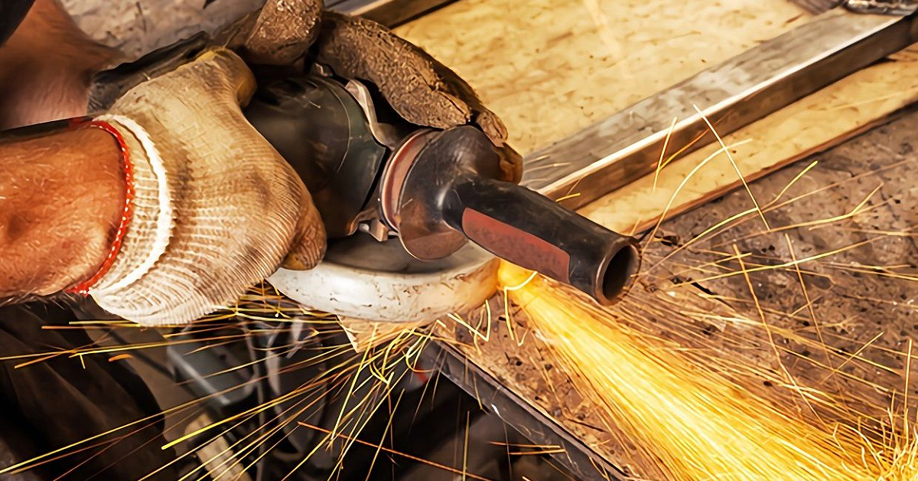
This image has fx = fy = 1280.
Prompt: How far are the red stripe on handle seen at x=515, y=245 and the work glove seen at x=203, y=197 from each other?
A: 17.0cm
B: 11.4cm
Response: A

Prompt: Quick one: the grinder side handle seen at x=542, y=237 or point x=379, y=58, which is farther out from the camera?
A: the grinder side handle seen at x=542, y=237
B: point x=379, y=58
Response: B

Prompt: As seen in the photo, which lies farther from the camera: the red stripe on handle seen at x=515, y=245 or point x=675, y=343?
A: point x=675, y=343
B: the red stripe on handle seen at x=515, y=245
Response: A

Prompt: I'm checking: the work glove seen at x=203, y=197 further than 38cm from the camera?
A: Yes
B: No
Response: A

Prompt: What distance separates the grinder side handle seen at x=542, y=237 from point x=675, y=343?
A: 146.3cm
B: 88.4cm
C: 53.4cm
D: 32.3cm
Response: D

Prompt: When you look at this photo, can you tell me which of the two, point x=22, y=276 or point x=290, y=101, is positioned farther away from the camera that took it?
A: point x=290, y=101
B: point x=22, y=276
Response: A

